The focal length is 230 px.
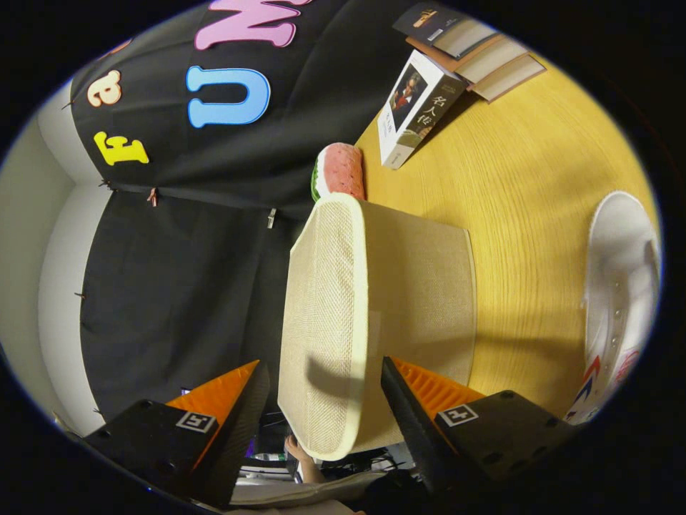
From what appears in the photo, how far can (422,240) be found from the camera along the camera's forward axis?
0.21 metres

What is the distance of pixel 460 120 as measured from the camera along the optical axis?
10.26 inches

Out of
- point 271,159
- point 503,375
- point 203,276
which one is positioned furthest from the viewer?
point 203,276

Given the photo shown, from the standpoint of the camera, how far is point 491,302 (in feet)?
0.70

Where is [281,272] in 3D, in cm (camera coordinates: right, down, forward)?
(-29.5, 7.9, 109.2)

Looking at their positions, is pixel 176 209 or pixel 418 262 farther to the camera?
pixel 176 209

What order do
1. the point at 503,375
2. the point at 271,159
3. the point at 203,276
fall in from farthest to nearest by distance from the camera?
1. the point at 203,276
2. the point at 271,159
3. the point at 503,375

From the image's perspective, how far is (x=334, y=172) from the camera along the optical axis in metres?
0.54

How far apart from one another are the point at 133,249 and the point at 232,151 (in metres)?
0.81

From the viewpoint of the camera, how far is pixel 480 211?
24.4 cm

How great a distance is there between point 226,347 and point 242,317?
19.2 centimetres

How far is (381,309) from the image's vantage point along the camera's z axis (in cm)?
17.0

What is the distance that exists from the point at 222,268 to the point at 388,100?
1022mm

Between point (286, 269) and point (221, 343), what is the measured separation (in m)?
0.53

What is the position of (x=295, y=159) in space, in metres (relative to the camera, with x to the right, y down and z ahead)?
(-0.180, -0.448, 0.839)

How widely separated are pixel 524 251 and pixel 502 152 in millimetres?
136

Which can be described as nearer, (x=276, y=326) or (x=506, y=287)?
(x=506, y=287)

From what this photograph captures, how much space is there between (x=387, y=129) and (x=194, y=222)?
1042 mm

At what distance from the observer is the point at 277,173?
0.92m

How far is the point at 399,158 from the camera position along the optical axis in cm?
39.3

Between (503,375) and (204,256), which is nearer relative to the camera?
(503,375)

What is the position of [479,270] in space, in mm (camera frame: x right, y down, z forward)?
(158, 15, 239)

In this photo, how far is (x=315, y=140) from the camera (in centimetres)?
74.8
